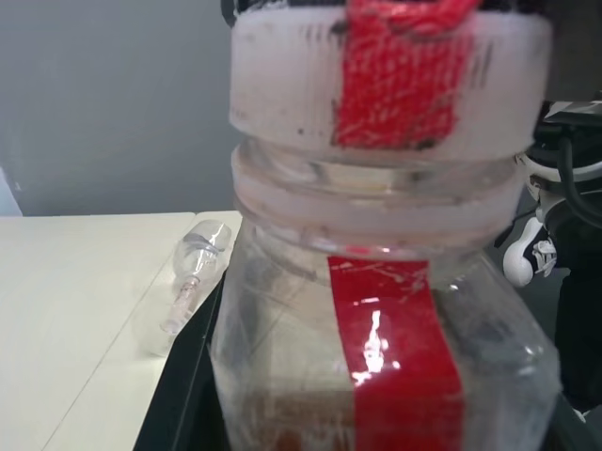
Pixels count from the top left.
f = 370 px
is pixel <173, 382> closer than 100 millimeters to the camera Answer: yep
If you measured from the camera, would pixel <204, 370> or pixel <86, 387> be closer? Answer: Pixel <204, 370> is closer.
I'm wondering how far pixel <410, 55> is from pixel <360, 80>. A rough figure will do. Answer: I get 9 millimeters.
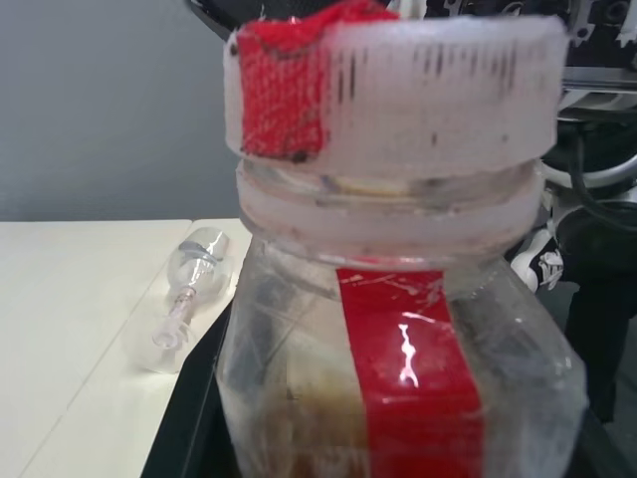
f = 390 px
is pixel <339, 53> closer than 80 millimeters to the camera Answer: yep
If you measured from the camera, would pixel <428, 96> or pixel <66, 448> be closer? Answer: Pixel <428, 96> is closer.
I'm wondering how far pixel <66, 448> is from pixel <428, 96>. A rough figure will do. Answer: I get 356 millimeters.
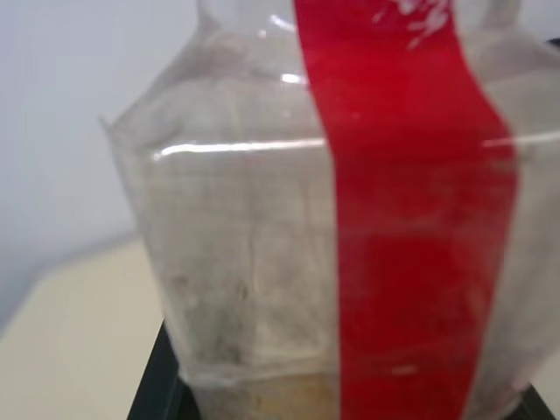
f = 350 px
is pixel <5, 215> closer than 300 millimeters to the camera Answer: nope
